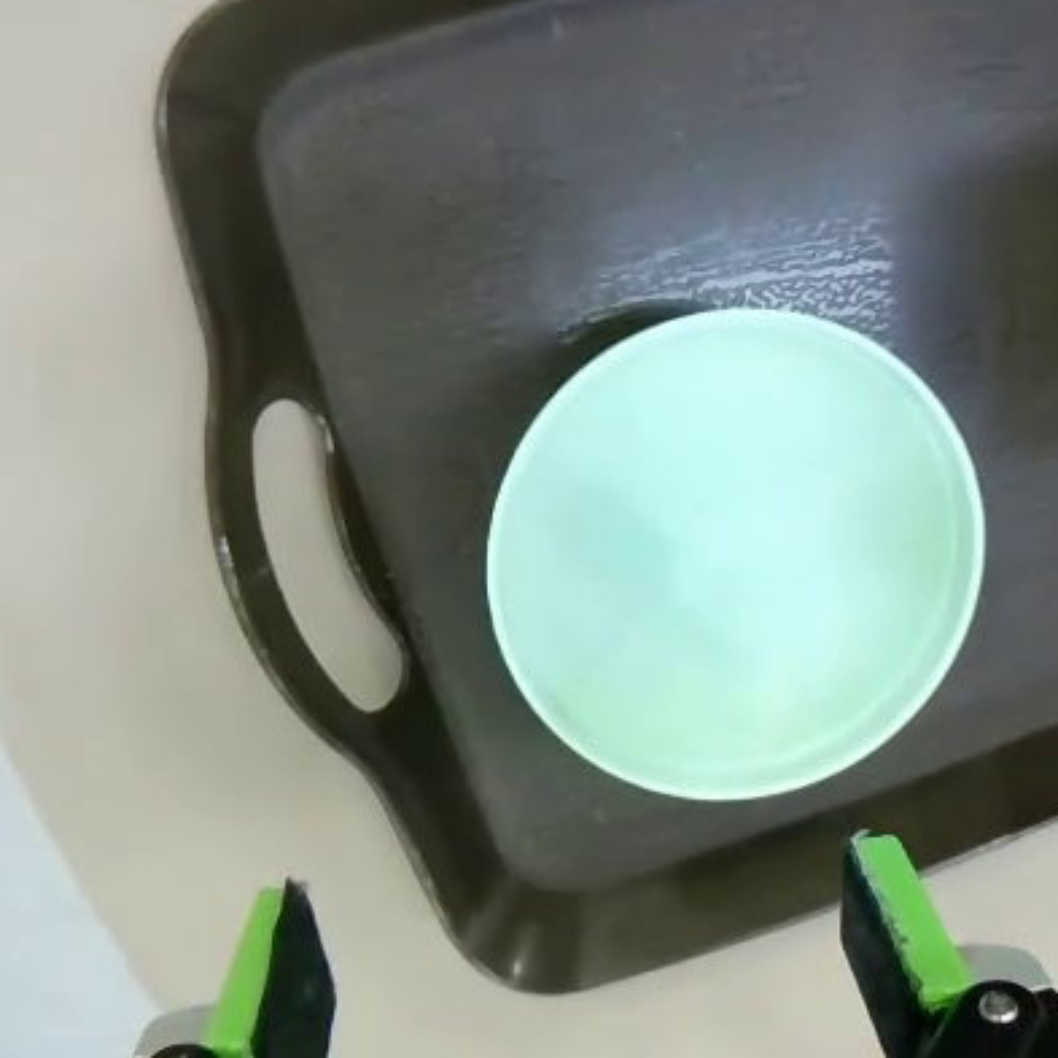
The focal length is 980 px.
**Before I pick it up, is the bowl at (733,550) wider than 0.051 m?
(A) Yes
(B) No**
A

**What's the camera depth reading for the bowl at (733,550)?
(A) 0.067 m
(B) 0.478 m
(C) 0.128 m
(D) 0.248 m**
D

